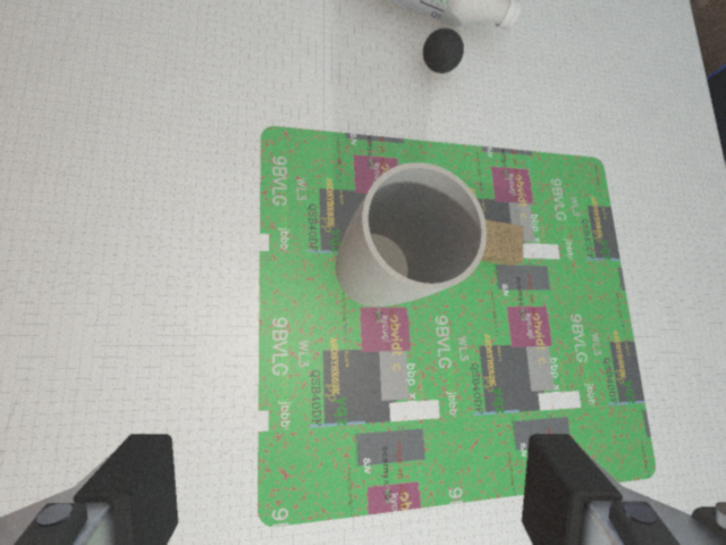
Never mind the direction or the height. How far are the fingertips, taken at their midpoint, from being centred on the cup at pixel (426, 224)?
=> 14.8 cm
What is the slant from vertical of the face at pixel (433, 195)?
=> 1 deg
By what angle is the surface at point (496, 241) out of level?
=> 0 deg
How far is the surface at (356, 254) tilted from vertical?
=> 2 deg
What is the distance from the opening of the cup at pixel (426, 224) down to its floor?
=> 12.4 cm
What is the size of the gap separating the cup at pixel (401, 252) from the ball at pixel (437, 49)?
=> 18.3 cm
